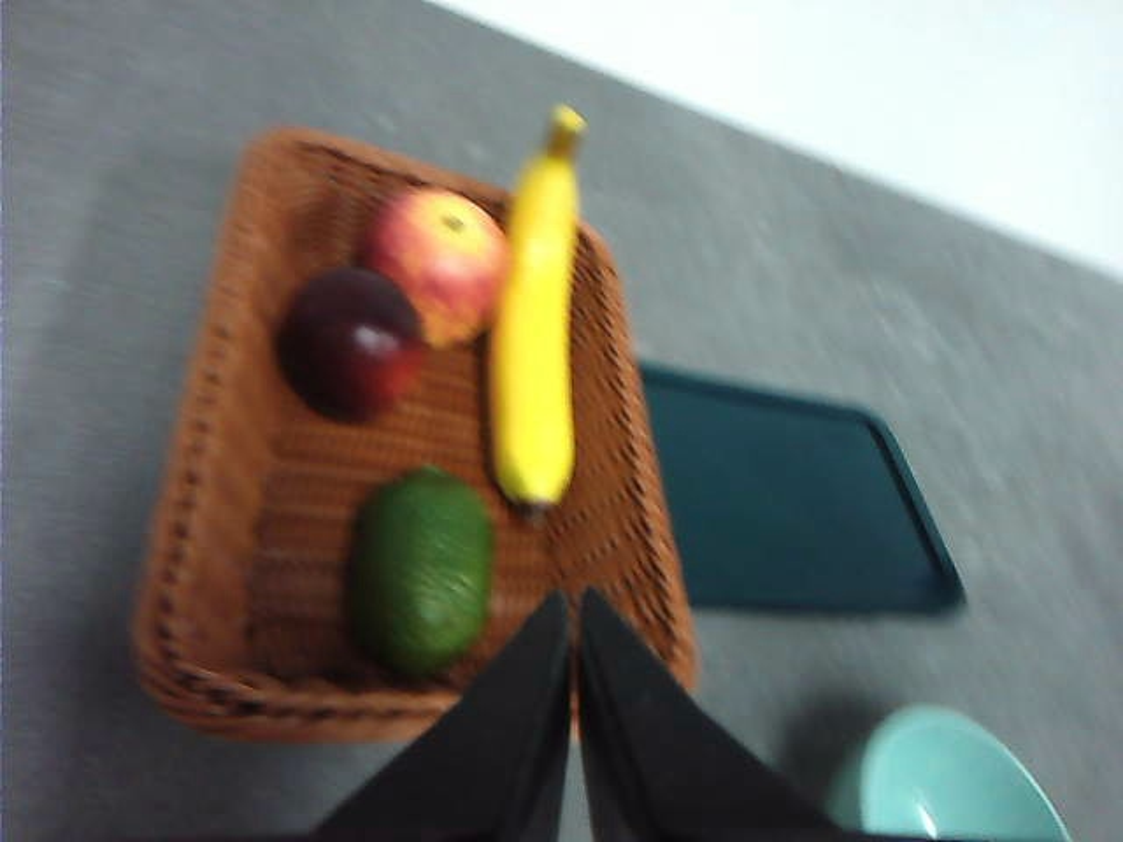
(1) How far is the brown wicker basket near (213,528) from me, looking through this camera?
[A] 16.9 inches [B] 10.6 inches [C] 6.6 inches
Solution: B
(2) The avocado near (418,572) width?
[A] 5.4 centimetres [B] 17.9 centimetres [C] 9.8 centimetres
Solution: A
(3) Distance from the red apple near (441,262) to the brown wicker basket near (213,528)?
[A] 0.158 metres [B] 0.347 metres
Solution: A
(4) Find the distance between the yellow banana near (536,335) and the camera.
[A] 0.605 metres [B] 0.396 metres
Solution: B
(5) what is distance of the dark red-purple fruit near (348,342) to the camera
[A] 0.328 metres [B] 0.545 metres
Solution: A
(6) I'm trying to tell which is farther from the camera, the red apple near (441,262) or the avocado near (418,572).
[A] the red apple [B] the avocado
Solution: A
